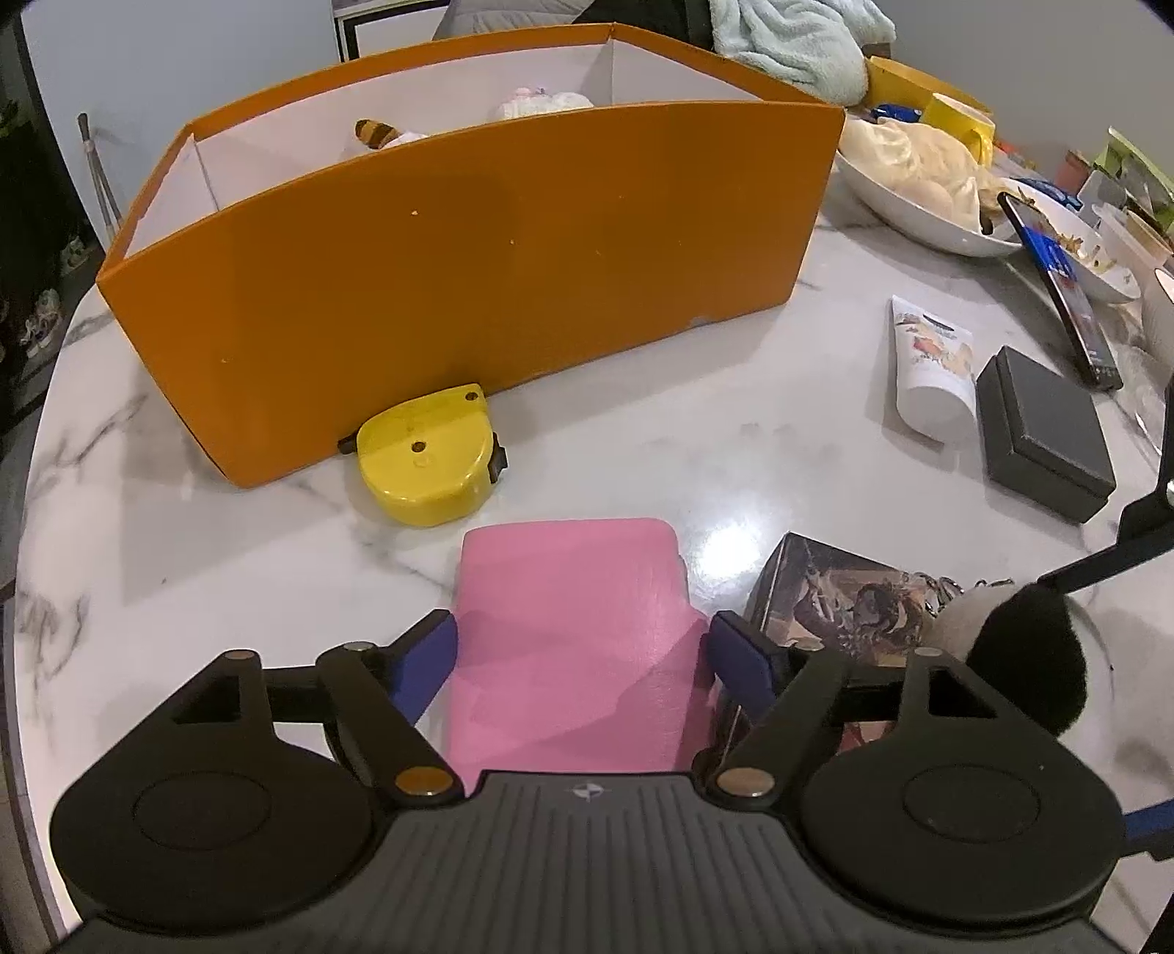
**In this picture, how far from the camera is the white tube at (x=928, y=366)?**
About 8.5 in.

**I'd like the distance from the camera to the orange box at (x=469, y=271).**
About 6.9 in.

**Next: the pink wallet at (x=573, y=624) or the white marble table at (x=219, y=529), which is closer to the camera?**
The pink wallet.

**Could you check which is nearer to the camera, the light green cloth at (x=793, y=44) or the printed card box at (x=837, y=595)?**
The printed card box.

**How wide does the hand have to open to take the yellow tape measure at (x=425, y=458)?**
About 2.0 in.

